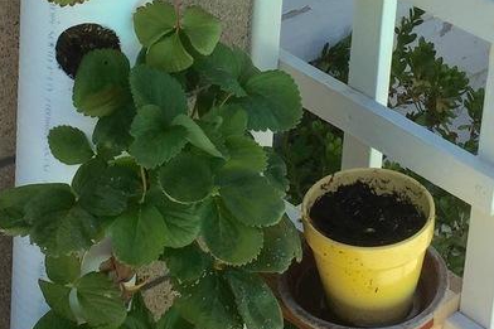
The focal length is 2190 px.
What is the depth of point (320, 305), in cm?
202.1
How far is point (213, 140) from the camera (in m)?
1.722
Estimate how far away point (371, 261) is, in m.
1.946
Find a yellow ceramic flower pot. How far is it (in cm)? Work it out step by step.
Location: (371, 264)
Opposite edges: (367, 323), (373, 167)
Apparent size = √((373 - 367)² + (323 - 167)²) = 156 px
Real size ≈ 14.2 cm
Depth = focal length × real size / apparent size = 2190 × 14.2 / 156 = 199.3 cm
